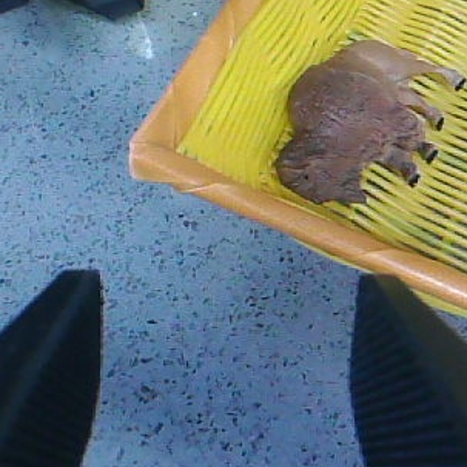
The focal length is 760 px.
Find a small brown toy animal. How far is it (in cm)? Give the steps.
Position in the image: (355, 111)
Endpoints: (290, 98), (435, 155)
Apparent size = √((435 - 290)² + (155 - 98)²) = 156 px
True size ≈ 6.0 cm
Distance from the camera = focal length · true size / apparent size = 760 · 6.0 / 156 = 29.2 cm
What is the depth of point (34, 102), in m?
0.35
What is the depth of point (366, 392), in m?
0.09
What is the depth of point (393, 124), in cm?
29.1
